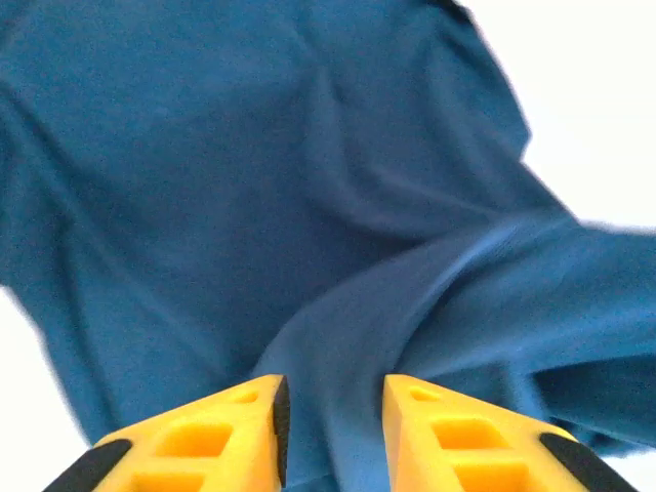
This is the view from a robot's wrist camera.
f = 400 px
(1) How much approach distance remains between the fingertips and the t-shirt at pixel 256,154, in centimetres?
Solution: 16.4 cm
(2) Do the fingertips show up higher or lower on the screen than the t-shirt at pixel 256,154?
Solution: lower
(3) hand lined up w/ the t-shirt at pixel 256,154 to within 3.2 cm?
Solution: no
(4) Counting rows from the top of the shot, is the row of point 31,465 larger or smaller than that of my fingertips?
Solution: larger
